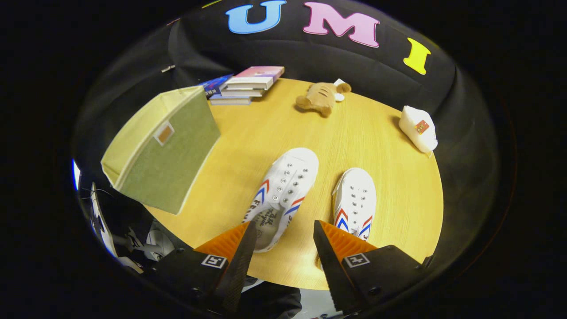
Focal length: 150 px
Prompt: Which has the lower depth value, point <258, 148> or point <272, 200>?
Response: Point <272, 200>

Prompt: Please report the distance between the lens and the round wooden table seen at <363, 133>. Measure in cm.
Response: 38.2 centimetres

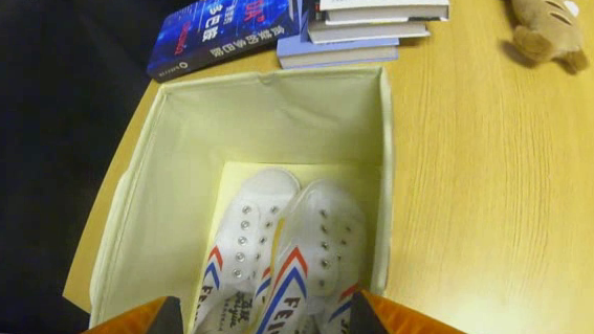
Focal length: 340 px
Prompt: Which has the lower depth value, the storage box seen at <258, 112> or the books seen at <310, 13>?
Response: The storage box

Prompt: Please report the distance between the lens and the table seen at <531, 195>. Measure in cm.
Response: 31.4 centimetres

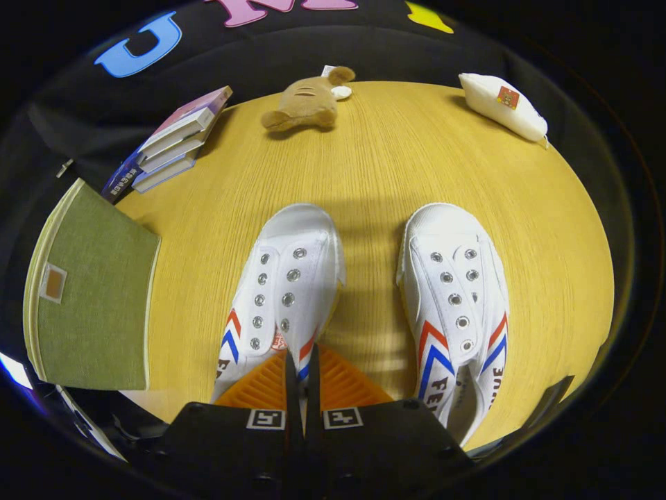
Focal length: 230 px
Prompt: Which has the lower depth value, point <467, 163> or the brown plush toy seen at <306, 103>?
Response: Point <467, 163>

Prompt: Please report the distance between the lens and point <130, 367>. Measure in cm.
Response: 15.4 centimetres

